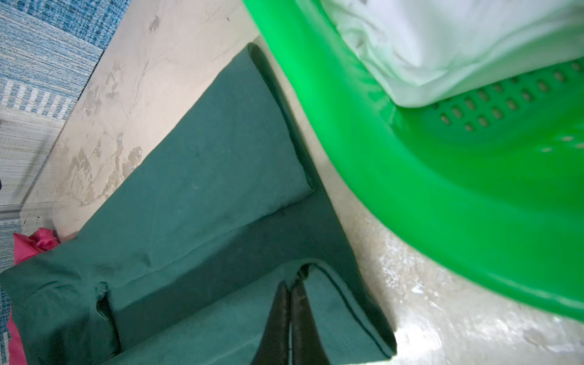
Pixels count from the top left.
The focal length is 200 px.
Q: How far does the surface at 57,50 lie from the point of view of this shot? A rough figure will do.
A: 33 cm
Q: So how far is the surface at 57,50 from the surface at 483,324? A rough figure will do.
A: 59 cm
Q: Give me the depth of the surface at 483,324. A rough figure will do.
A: 12 cm
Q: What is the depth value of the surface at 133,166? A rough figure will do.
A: 29 cm
